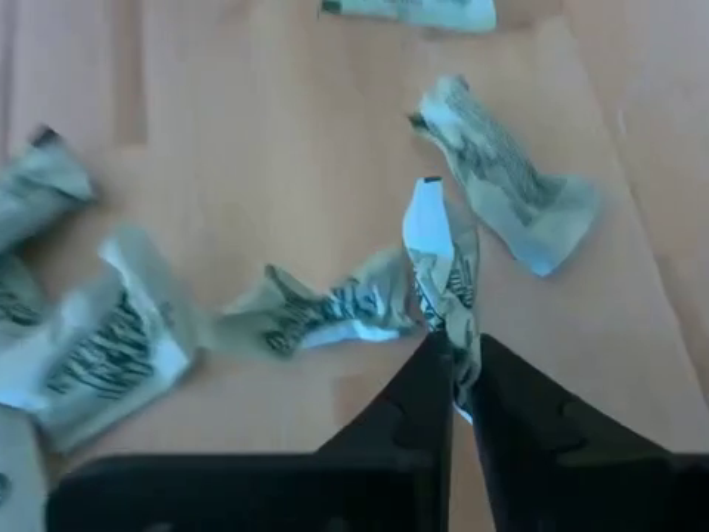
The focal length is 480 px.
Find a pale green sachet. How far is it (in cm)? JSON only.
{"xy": [284, 318], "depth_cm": 11.0}
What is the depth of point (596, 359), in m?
0.12
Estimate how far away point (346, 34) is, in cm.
14.8
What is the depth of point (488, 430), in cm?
8.5
